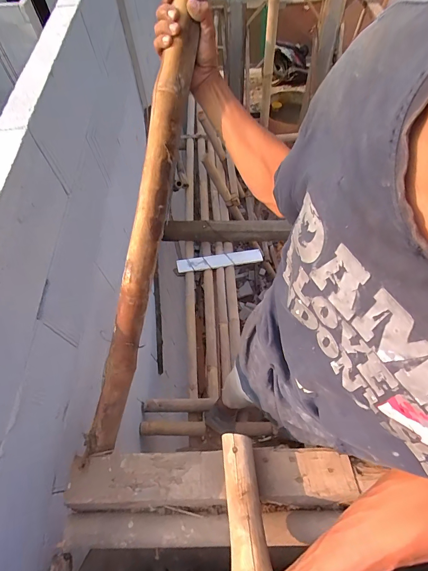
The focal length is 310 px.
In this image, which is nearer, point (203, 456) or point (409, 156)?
point (409, 156)

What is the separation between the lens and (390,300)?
22.9 cm

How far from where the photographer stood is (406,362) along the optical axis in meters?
0.234

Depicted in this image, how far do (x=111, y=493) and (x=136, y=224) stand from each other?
0.471 m

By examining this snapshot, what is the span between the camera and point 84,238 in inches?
46.66

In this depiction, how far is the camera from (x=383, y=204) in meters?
0.216

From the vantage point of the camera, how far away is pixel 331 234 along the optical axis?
0.264 m

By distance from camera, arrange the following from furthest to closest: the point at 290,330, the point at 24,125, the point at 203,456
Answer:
the point at 24,125, the point at 203,456, the point at 290,330

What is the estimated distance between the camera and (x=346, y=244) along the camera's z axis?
0.828ft

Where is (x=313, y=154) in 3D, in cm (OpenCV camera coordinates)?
(9.8, -12.9, 30.7)

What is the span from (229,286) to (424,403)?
1.609 meters

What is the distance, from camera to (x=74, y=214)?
44.91 inches

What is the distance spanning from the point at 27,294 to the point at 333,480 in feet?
2.223

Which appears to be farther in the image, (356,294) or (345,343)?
(345,343)

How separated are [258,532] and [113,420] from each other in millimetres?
314

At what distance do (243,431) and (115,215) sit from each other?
108.5 cm

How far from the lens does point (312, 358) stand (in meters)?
0.362

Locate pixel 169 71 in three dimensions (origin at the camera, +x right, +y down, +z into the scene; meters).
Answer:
(-0.071, -0.341, 0.496)

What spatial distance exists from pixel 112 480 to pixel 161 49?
28.94 inches

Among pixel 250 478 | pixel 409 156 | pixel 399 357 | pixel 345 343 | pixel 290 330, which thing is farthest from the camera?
pixel 250 478

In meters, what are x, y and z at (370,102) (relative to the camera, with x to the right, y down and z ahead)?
(0.112, -0.131, 0.223)

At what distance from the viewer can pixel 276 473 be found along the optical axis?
1.795 ft
